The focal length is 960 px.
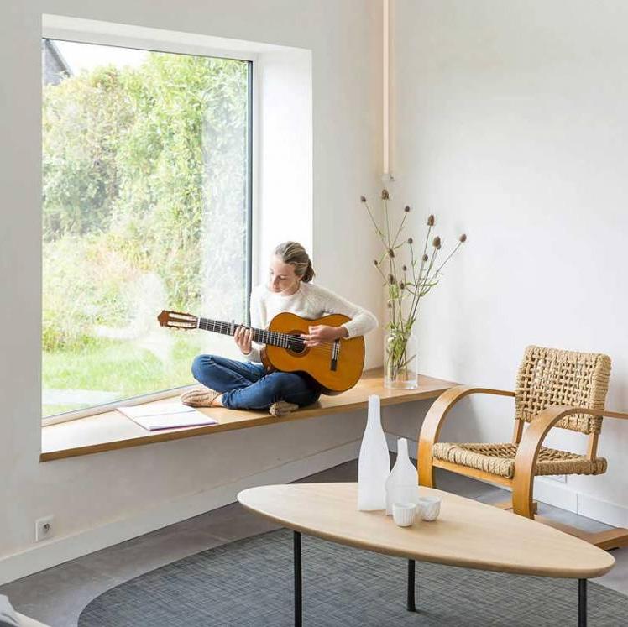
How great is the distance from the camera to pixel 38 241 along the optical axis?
3.38 meters

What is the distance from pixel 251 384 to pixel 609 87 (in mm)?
1890

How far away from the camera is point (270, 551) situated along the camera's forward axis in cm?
365

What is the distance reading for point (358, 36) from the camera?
4703 mm

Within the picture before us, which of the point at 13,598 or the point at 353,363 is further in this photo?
the point at 353,363

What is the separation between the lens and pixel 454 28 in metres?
4.47

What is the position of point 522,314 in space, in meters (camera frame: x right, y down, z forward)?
(0.92, 0.00, 4.25)

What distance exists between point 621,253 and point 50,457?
232 centimetres

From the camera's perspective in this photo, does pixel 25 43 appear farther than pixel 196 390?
No

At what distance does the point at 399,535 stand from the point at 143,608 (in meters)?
1.00

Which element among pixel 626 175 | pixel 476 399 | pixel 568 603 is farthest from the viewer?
pixel 476 399

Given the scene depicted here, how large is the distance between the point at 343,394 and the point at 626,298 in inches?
51.7

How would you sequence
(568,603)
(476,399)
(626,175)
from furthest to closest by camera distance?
(476,399) → (626,175) → (568,603)

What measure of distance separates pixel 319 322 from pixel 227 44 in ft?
4.31

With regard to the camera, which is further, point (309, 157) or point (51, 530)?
point (309, 157)

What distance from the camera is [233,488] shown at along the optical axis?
13.9 ft

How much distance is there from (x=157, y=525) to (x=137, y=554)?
27 centimetres

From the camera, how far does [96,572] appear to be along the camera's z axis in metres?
3.44

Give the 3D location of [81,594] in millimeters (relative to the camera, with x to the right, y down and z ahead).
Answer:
(-786, 949, 3254)

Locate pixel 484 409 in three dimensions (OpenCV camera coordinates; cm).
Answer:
(80, 45, 451)

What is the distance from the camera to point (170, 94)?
426 cm

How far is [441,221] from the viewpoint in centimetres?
460

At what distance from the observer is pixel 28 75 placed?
10.9 ft
